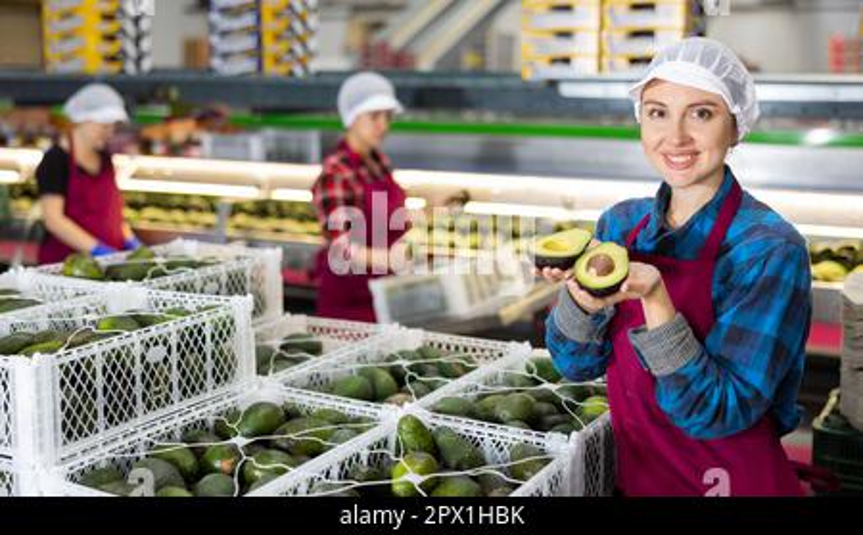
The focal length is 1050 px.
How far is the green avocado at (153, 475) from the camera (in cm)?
218.9
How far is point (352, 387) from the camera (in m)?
2.74
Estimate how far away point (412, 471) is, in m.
2.15
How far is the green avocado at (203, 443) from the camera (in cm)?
240.6
